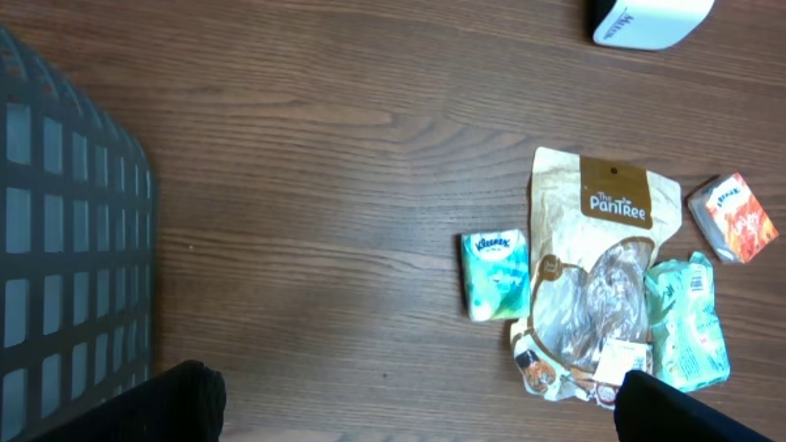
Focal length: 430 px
Sorting detections by x descending, would the small orange packet @ (729, 213) come after or before an object sitting exactly at the image centre?
before
To slide the teal packet @ (691, 352) toward the centre of the photo, which side of it should you push on, right or left?
right
Viewing this photo on a small screen that starts at the top and scrolls down, which of the small orange packet @ (729, 213) or the teal packet @ (691, 352) comes into view first?
the small orange packet
